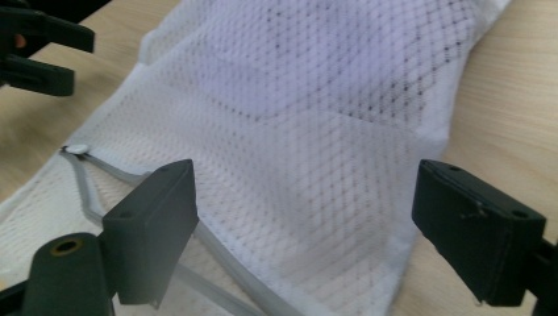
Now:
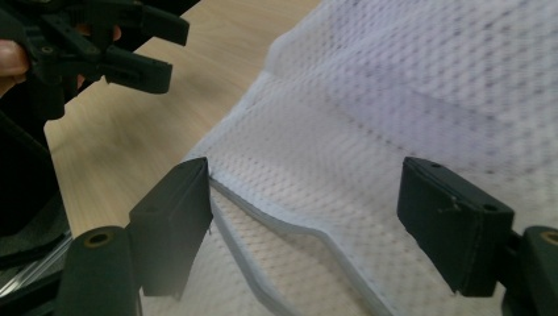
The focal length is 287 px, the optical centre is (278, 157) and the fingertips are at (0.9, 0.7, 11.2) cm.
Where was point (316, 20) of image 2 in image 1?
[175, 16]
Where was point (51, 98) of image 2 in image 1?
out of view
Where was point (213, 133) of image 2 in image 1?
[94, 118]
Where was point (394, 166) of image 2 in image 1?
[231, 126]
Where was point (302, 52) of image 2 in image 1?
[166, 43]
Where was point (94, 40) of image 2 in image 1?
out of view
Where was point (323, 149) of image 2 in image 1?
[181, 119]
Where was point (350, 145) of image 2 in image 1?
[201, 113]
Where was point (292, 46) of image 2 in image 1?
[158, 39]
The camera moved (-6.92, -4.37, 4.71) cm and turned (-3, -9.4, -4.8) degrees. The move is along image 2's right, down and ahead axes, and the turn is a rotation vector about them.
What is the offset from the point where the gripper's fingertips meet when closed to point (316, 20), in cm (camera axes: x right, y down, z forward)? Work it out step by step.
In image 1: (175, 16)
Lens distortion: small
With the camera's turn undone = (175, 16) rotated by (3, 9.4, 4.8) degrees = (236, -3)
Disparity in x = 236 − 316 = -80 px
Pixels from centre = 236 − 278 = -42 px
Depth = (focal length × move right − pixels from centre × move ahead) ÷ disparity = (287 × (-6.92) − (-42) × 4.71) ÷ (-80) = (-1986.04 − (-197.82)) ÷ (-80) = -1788.22 ÷ (-80) = 22.4 cm
Right of the camera = (x − centre x) × depth ÷ focal length = (316 − 278) × 22.4 ÷ 287 = 3.0 cm
Down from the camera = (y − centre y) × depth ÷ focal length = (20 − 157) × 22.4 ÷ 287 = -10.7 cm
Offset = (right, down, depth) − fingertips = (3.0, -10.7, 22.4) − (0.9, 0.7, 11.2) = (2.1, -11.4, 11.2) cm
Would closing now pinch that exact spot? no
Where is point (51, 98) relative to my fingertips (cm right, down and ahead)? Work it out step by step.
In image 1: out of view, so can't triangulate
Estimated depth ≈ 24.2 cm
Right of the camera ≈ -19.3 cm
Down from the camera ≈ -5.1 cm
Offset = (right, down, depth) − fingertips = (-19.3, -5.1, 24.2) − (0.9, 0.7, 11.2) = (-20.2, -5.8, 13.0) cm
Would closing now pinch that exact spot? no
